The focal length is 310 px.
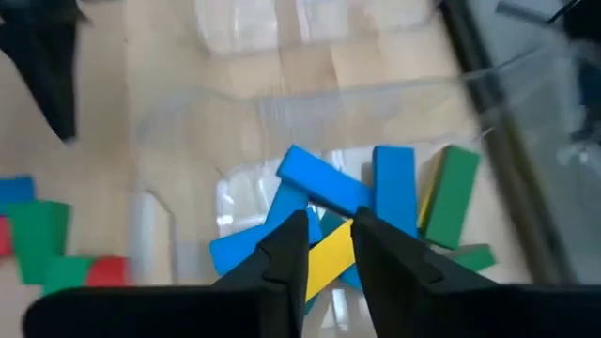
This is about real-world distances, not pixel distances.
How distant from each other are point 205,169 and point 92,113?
0.116 meters

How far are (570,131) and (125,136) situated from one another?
14.92 inches

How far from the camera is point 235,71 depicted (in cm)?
28.1

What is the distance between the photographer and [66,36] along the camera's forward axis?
0.177 metres

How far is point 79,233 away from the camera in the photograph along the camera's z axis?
0.243m

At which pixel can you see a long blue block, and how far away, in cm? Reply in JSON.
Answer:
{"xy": [324, 181], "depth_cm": 22.1}

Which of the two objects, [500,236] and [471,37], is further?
[471,37]

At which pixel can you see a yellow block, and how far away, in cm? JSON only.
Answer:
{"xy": [329, 258], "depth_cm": 20.7}

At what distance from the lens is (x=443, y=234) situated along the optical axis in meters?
0.214

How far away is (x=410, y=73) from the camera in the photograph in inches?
11.14

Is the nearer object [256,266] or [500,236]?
[256,266]

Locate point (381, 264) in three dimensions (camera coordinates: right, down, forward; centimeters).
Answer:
(2.1, 2.4, 7.8)

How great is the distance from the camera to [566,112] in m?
0.257

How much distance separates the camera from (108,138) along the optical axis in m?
0.263

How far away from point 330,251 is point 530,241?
0.537 feet

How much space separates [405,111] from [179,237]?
220 mm

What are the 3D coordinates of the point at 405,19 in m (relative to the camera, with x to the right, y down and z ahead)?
(0.102, -0.149, 0.298)

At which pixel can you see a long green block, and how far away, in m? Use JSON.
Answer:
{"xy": [450, 193], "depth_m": 0.221}

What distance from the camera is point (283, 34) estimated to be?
0.956 ft

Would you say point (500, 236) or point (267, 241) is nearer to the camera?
point (267, 241)
